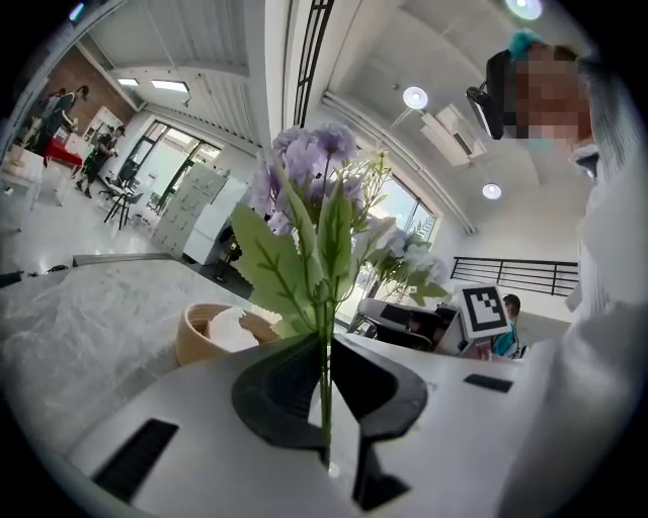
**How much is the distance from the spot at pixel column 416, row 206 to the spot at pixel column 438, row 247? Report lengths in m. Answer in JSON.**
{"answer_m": 1.44}

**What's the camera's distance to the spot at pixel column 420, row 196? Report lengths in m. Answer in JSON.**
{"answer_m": 4.07}

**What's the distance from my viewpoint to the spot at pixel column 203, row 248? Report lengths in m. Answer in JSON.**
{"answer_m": 2.34}

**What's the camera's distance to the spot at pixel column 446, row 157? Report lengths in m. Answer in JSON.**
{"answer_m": 3.05}

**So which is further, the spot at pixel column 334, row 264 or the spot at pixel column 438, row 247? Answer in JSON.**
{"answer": "spot at pixel column 438, row 247"}

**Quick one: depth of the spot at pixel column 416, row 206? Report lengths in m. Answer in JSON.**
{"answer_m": 4.20}

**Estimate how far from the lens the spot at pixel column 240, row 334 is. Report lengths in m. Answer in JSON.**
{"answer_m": 0.26}

